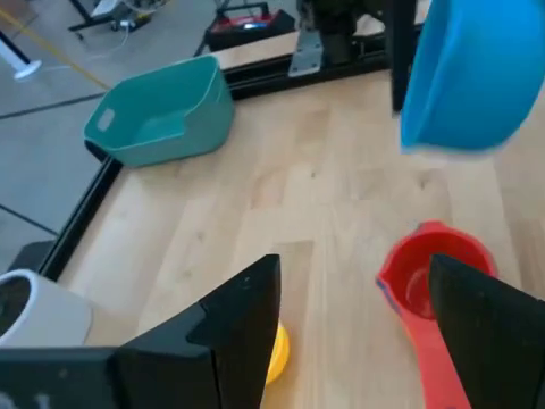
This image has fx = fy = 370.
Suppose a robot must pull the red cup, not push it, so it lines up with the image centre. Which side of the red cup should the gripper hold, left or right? left
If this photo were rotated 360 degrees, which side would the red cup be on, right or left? right
